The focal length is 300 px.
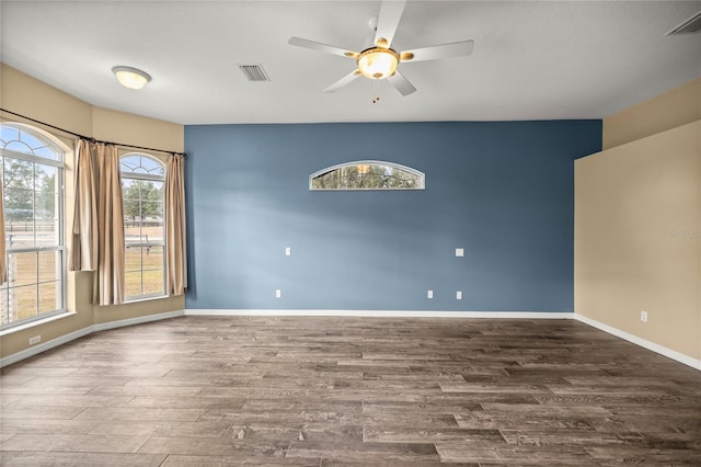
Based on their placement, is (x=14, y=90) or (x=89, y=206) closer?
(x=14, y=90)

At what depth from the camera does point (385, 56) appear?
2240 millimetres

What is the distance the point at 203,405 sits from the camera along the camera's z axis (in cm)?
231

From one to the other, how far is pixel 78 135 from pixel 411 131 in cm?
449

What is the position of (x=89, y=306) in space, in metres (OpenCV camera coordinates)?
(-3.50, 0.98, 4.01)

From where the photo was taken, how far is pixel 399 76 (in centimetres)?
252

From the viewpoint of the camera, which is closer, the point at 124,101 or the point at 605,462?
the point at 605,462

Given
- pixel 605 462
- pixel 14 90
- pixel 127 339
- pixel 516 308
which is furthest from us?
pixel 516 308

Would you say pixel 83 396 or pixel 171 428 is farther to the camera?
pixel 83 396

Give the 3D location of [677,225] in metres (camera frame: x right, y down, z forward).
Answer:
(3.49, -0.09, 3.20)

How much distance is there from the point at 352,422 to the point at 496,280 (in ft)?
11.3

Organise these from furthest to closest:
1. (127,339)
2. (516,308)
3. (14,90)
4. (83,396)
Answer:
(516,308), (127,339), (14,90), (83,396)

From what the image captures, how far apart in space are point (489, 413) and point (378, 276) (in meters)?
2.66

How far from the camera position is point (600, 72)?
3.16 meters

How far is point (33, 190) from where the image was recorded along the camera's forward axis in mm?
3449

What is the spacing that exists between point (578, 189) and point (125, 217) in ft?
22.1

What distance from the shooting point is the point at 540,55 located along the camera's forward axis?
284cm

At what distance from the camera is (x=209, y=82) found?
3.39 meters

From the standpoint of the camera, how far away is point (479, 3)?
2.21 metres

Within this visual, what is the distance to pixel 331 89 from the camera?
113 inches

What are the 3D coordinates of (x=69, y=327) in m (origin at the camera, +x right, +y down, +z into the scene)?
(-3.49, 1.16, 3.71)

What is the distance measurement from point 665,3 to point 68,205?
20.5 ft

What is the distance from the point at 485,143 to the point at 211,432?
4.87 metres
